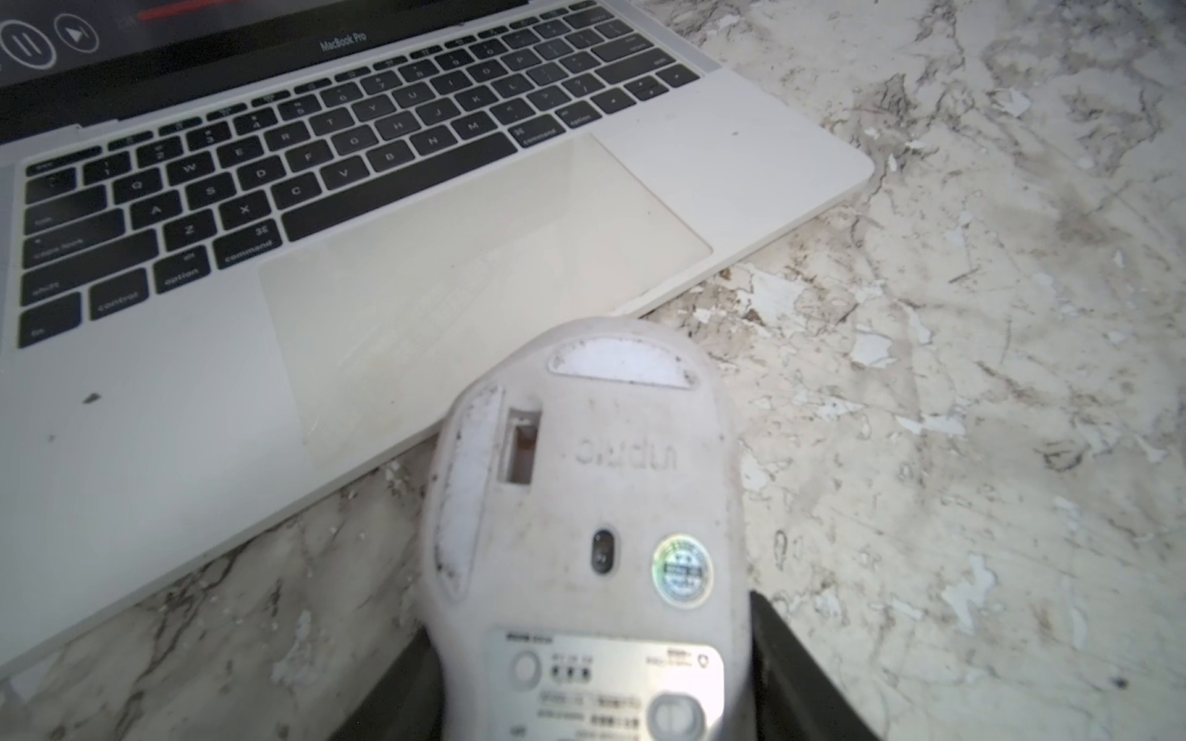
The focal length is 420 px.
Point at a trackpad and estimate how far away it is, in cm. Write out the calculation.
Location: (422, 294)
Endpoints: (287, 371), (669, 211)
Size in pixels = sqrt((669 - 287)^2 + (371 - 211)^2) = 414 px
Actual size ≈ 14.1 cm
Distance = focal length * actual size / size in pixels = 420 * 14.1 / 414 = 14.3 cm
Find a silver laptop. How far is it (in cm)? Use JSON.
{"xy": [315, 196], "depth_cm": 16.5}
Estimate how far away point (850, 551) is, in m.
0.110
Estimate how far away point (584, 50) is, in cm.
22.2
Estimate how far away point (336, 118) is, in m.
0.189
